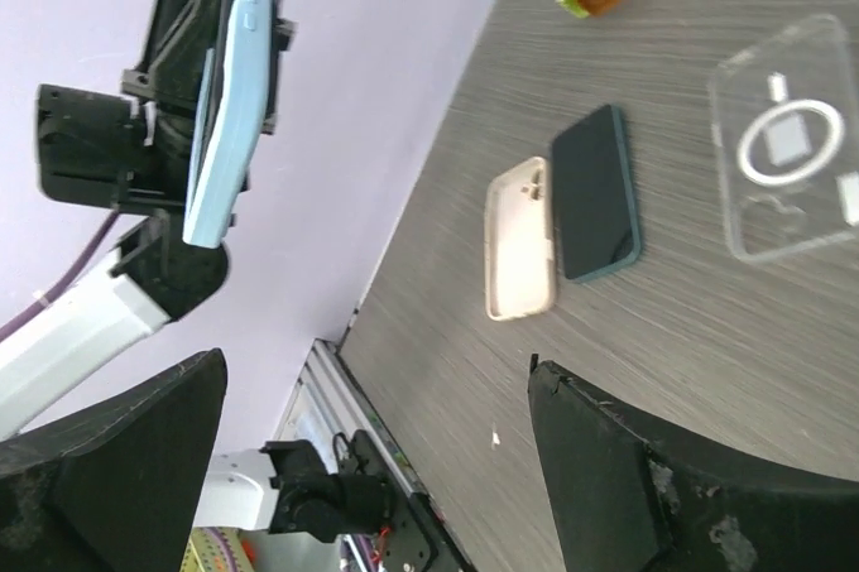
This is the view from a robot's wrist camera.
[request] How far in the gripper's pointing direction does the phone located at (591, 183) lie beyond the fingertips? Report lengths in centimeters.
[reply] 28.7
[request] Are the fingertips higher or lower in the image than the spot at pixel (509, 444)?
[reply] higher
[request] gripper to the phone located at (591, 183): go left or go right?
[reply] right
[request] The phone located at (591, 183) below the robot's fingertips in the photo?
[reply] no
